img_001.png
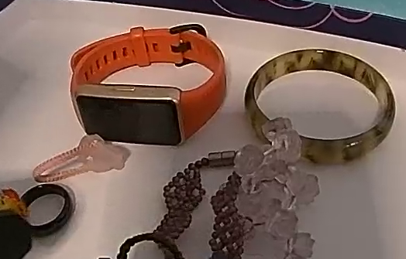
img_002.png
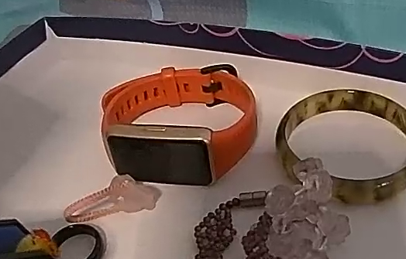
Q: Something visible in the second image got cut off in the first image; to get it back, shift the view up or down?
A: up
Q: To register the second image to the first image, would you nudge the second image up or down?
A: up
